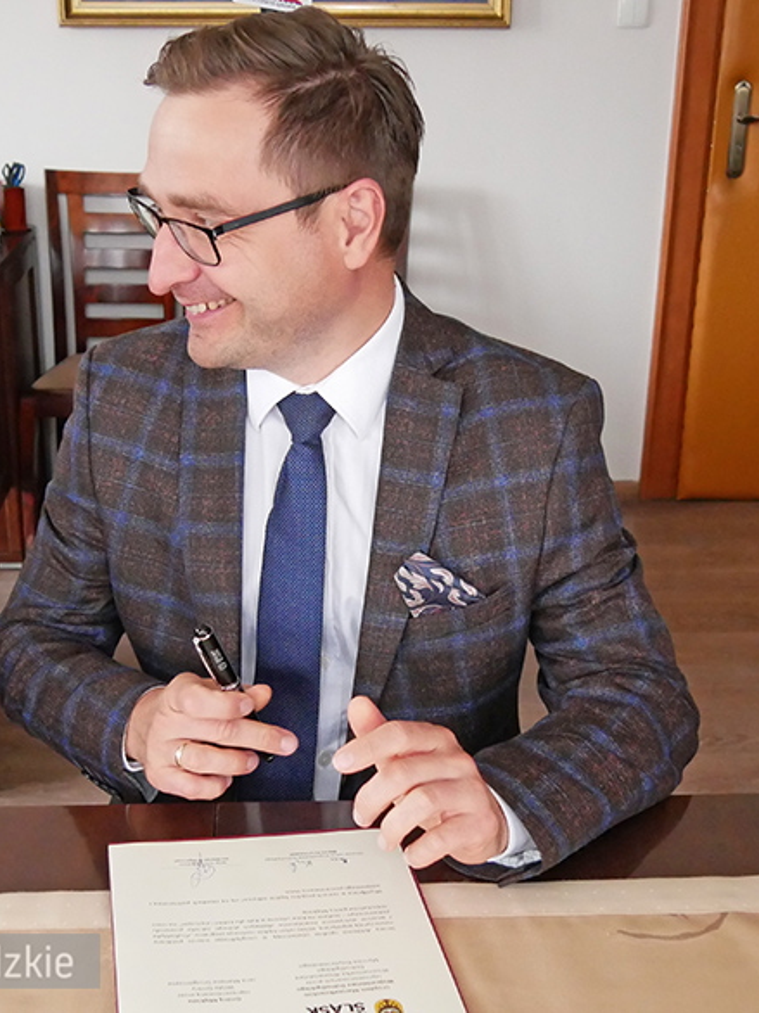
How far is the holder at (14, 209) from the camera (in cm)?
306.0
